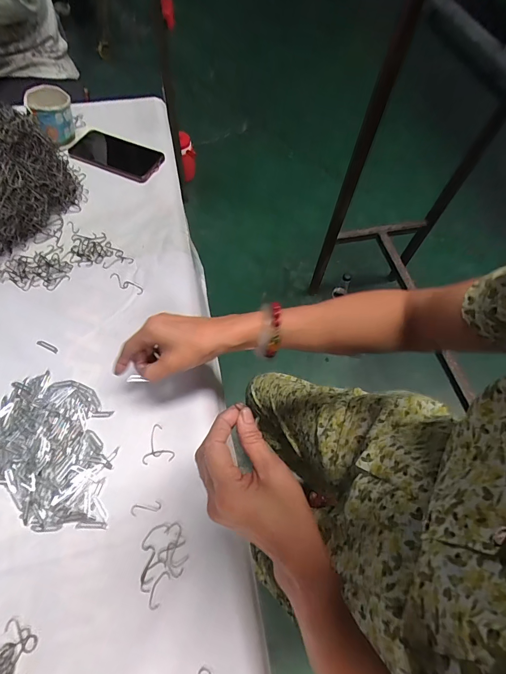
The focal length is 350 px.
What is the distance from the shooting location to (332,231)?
129.1 centimetres

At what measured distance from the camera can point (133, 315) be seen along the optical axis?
1.641 feet

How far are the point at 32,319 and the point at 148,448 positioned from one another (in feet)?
0.834

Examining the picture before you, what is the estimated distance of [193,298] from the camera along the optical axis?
529 millimetres

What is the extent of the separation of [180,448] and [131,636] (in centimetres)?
17.7

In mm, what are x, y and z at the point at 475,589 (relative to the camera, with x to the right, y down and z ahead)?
(153, 173, 238)

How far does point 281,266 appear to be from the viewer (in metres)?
1.693

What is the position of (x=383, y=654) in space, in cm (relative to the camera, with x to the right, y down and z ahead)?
(12.5, 30.3, 33.1)

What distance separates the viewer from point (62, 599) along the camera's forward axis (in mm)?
349

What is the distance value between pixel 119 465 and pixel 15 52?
3.155 ft

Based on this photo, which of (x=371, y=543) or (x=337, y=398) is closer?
(x=371, y=543)

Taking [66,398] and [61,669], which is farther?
[66,398]

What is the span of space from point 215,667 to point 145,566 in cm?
11.1

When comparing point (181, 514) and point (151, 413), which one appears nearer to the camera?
point (181, 514)

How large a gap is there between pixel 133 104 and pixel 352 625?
862mm

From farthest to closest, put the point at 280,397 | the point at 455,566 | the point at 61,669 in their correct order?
the point at 280,397 → the point at 61,669 → the point at 455,566

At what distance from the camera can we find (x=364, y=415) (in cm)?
52.6

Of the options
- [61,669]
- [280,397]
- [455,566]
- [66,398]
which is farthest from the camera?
[280,397]

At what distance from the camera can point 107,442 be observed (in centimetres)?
41.8

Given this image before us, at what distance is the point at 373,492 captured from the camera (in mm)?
399

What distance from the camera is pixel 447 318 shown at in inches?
14.56

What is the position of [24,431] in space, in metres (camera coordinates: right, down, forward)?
(-0.269, 0.111, 0.408)

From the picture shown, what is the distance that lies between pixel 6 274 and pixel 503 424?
25.20 inches
